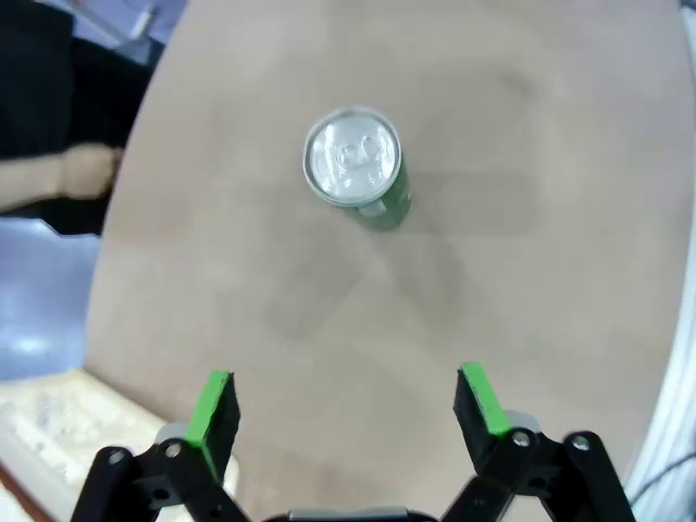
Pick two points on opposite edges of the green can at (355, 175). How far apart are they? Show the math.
Actual span ≈ 5.3 cm
Opposite edges: (340, 207), (384, 118)
Span in pixels = √((384 - 340)² + (207 - 118)²) = 99 px
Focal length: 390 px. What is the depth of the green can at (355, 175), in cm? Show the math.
Distance from the camera = focal length × actual span / span in pixels = 390 × 5.3 / 99 = 20.9 cm
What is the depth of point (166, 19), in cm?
148.5
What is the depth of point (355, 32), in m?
0.343
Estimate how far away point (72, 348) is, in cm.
150.8
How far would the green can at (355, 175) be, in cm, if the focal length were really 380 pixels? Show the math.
Distance from the camera = focal length × actual span / span in pixels = 380 × 5.3 / 99 = 20.3 cm
